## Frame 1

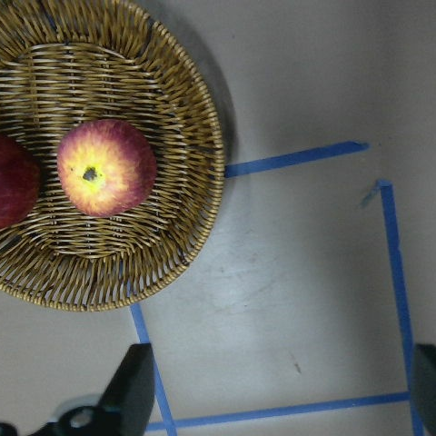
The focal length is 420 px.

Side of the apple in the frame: left.
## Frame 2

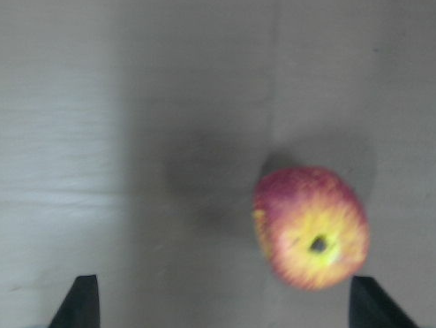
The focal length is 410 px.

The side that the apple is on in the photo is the right.
